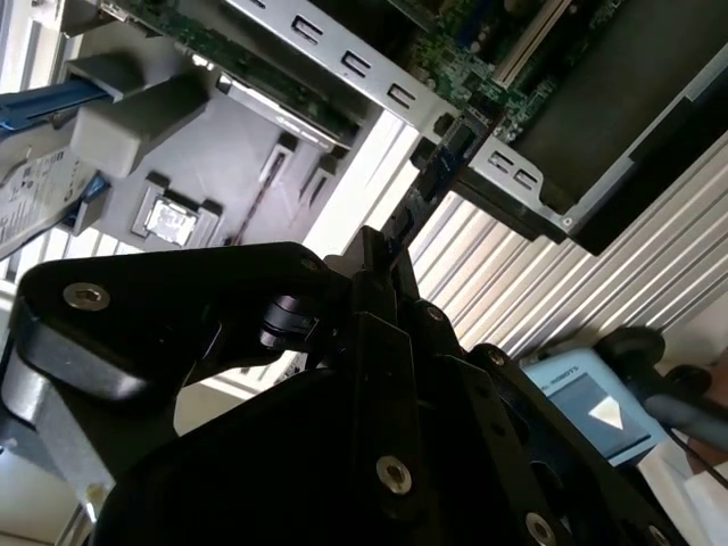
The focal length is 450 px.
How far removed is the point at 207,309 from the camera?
0.282ft

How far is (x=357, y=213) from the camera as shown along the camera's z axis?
39.5cm

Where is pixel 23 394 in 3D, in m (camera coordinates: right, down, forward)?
(-0.054, 0.019, 0.071)

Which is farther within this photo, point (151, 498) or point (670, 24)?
point (670, 24)

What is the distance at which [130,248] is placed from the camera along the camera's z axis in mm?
407

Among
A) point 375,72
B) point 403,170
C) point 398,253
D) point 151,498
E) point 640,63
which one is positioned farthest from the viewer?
point 403,170

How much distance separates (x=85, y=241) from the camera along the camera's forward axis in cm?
40.2

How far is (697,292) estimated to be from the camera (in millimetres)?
455

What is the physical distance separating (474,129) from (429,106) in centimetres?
6.8

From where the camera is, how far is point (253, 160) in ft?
1.184

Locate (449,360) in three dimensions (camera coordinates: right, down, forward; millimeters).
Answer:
(19, 19, 99)

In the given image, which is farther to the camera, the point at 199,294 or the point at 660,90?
the point at 660,90

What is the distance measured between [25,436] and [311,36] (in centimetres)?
15.6

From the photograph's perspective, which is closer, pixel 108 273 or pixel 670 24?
pixel 108 273

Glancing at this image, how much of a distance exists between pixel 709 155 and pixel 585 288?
0.497 feet

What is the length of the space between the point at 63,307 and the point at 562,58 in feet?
1.152

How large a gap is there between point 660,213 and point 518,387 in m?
0.384

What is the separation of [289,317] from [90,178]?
0.318 metres

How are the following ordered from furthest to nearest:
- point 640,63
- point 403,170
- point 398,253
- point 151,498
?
1. point 403,170
2. point 640,63
3. point 398,253
4. point 151,498

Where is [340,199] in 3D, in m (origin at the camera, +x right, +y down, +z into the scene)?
(-0.019, -0.062, 0.387)

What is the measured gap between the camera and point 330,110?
0.312m

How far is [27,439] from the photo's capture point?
0.254 feet

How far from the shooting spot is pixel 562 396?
1.543 ft
